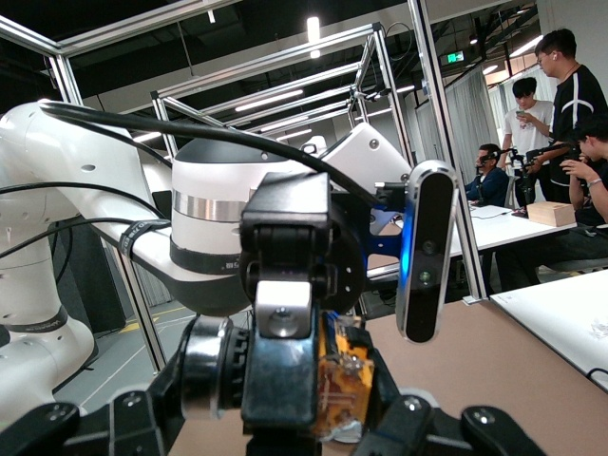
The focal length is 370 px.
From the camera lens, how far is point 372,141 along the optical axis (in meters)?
0.231

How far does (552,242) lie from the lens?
6.874ft

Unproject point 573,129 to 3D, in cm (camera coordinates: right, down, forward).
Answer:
(168.0, -62.9, 229.1)

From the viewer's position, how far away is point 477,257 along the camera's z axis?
122.6 centimetres

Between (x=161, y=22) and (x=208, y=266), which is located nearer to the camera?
(x=208, y=266)

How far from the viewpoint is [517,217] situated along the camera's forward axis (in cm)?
228.1

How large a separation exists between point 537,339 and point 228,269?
3.193 feet

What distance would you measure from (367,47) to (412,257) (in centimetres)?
207.4

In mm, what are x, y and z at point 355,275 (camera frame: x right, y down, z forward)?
(28, 26, 205)

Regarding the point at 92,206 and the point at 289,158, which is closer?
the point at 289,158

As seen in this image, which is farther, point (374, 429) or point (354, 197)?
point (354, 197)

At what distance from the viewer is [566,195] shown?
231.5 cm

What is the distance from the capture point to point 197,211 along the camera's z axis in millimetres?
247

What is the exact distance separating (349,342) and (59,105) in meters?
0.159

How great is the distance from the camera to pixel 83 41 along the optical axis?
1.116m

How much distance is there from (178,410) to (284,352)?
1.57 inches

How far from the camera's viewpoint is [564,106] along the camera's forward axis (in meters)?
2.400

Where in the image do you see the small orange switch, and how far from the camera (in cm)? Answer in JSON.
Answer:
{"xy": [344, 384], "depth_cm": 12.6}
